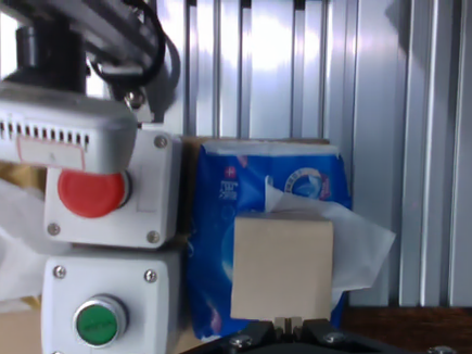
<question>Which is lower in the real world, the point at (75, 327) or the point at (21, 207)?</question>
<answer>The point at (21, 207).</answer>
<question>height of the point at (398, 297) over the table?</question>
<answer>0mm.</answer>
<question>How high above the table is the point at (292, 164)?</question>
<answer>49mm.</answer>
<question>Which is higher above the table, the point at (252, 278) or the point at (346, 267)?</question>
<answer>The point at (252, 278).</answer>
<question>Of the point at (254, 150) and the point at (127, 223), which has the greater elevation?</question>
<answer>The point at (127, 223).</answer>
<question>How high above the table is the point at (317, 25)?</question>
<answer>0mm.</answer>
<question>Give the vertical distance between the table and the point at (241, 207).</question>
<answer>41mm.</answer>
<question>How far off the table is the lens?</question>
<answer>372mm.</answer>
